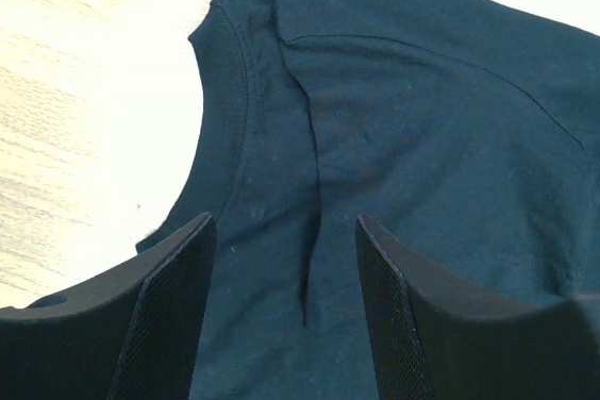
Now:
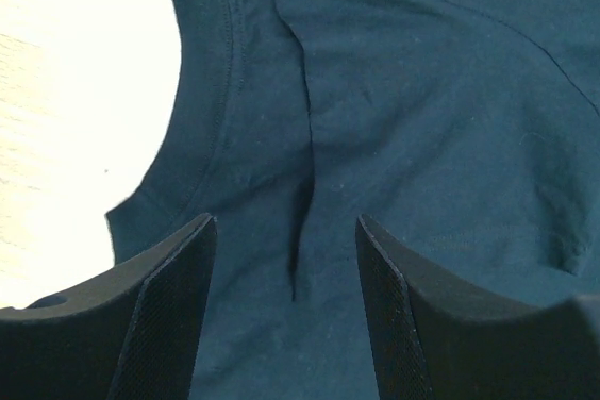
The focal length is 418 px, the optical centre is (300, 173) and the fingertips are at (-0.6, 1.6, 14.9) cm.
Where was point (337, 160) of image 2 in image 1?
[342, 194]
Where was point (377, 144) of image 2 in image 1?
[377, 180]
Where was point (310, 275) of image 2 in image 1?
[319, 300]
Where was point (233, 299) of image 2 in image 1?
[248, 323]
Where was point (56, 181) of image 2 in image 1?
[95, 215]
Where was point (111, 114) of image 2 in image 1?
[143, 157]
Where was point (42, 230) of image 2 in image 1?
[80, 259]
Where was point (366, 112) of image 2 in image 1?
[367, 151]
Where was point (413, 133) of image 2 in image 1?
[410, 169]
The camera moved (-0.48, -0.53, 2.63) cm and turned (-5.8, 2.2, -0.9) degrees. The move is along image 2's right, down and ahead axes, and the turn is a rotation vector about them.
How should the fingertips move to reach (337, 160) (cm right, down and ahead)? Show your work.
Match in image 1: (342, 194)
Lens distortion: small, but the point shifts too little to triangulate reliably
Depth ~ 22.4 cm
Right of the camera = (x - centre x) * depth / focal length = (337 - 300) * 22.4 / 418 = 2.0 cm
Down from the camera = (y - centre y) * depth / focal length = (160 - 173) * 22.4 / 418 = -0.7 cm
Offset = (right, down, depth) - fingertips = (2.0, -0.7, 22.4) - (-0.6, 1.6, 14.9) = (2.6, -2.3, 7.5) cm
Between the fingers? no
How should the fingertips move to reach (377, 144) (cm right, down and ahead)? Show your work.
Match in image 1: (377, 180)
Lens distortion: small
Without the rotation = (377, 180) rotated by (5.8, -2.2, 0.9) degrees = (361, 139)
Parallax in x = 361 - 377 = -16 px
Pixels from centre = 361 - 300 = 61 px
Depth = (focal length * move right - pixels from centre * move ahead) / parallax = (418 * (-0.48) - 61 * 2.63) / (-16) = (-200.64 - 160.43) / (-16) = -361.07 / (-16) = 22.6 cm
Right of the camera = (x - centre x) * depth / focal length = (377 - 300) * 22.6 / 418 = 4.2 cm
Down from the camera = (y - centre y) * depth / focal length = (144 - 173) * 22.6 / 418 = -1.6 cm
Offset = (right, down, depth) - fingertips = (4.2, -1.6, 22.6) - (-0.6, 1.6, 14.9) = (4.8, -3.2, 7.7) cm
Between the fingers? no
